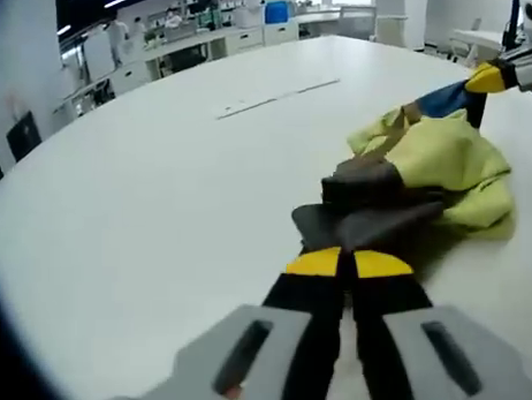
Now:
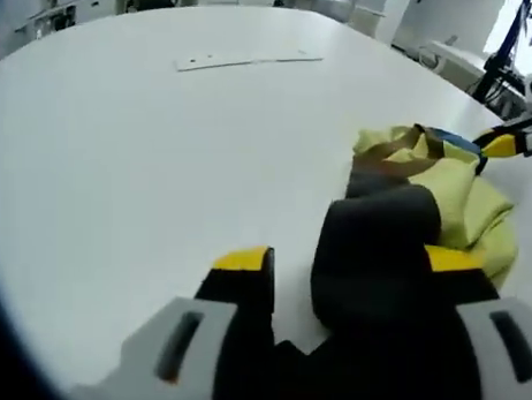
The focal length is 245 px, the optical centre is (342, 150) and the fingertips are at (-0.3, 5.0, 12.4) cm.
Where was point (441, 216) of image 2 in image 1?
[404, 177]
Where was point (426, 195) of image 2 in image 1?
[389, 166]
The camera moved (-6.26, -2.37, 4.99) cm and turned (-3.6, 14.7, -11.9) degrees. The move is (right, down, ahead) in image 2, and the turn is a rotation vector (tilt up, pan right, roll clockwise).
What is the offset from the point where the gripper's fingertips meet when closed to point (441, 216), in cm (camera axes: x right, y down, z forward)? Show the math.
Match in image 1: (404, 177)
Lens distortion: small
With the camera's turn undone = (404, 177) rotated by (3.6, -14.7, 11.9) degrees = (335, 166)
Parallax in x = 335 - 441 = -106 px
Pixels from centre = 335 - 342 = -7 px
Depth = (focal length · move right - pixels from centre · move ahead) / parallax = (245 · (-6.26) - (-7) · 4.99) / (-106) = (-1533.7 - (-34.93)) / (-106) = -1498.77 / (-106) = 14.1 cm
Right of the camera ≈ 6.2 cm
Down from the camera ≈ 4.1 cm
From the fingertips = (right, down, depth) - fingertips = (6.2, 4.1, 14.1) - (-0.3, 5.0, 12.4) = (6.5, -0.9, 1.7) cm
Would the fingertips close on that exact spot? no
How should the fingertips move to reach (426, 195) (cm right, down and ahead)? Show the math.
Match in image 1: (389, 166)
Lens distortion: small
With the camera's turn undone = (389, 166) rotated by (3.6, -14.7, 11.9) degrees = (323, 153)
Parallax in x = 323 - 426 = -103 px
Pixels from centre = 323 - 342 = -19 px
Depth = (focal length · move right - pixels from centre · move ahead) / parallax = (245 · (-6.26) - (-19) · 4.99) / (-103) = (-1533.7 - (-94.81)) / (-103) = -1438.89 / (-103) = 14.0 cm
Right of the camera ≈ 5.1 cm
Down from the camera ≈ 2.7 cm
From the fingertips = (right, down, depth) - fingertips = (5.1, 2.7, 14.0) - (-0.3, 5.0, 12.4) = (5.4, -2.3, 1.6) cm
Would the fingertips close on that exact spot? no
